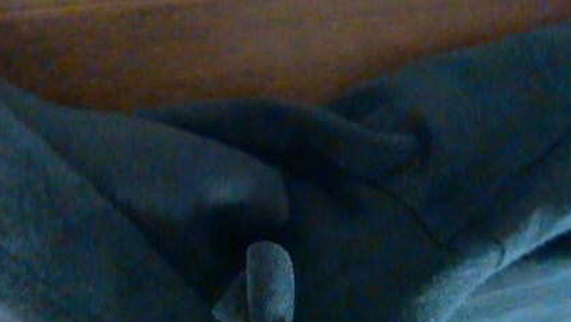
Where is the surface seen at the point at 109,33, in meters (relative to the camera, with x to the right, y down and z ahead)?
(-0.057, -0.041, 0.146)

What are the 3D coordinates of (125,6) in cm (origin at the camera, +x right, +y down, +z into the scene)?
(-5.1, -4.9, 14.4)

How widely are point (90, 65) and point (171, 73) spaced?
0.03 m

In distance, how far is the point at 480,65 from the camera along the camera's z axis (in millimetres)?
170

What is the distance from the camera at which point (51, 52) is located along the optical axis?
0.14 meters

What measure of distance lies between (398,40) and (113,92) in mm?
104

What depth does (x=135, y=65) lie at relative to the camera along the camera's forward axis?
0.15 metres

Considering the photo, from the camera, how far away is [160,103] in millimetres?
158

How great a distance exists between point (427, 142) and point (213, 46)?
0.08 m

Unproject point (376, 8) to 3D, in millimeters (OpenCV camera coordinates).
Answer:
(32, -54, 163)

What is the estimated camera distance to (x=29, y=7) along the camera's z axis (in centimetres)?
13.8

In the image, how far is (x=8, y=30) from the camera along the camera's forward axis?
139 mm

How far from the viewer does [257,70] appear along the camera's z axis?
0.532ft

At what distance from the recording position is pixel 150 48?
0.494 ft

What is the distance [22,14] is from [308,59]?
0.09 meters

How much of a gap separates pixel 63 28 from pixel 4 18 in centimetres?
1.7

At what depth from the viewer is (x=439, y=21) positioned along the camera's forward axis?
171 mm
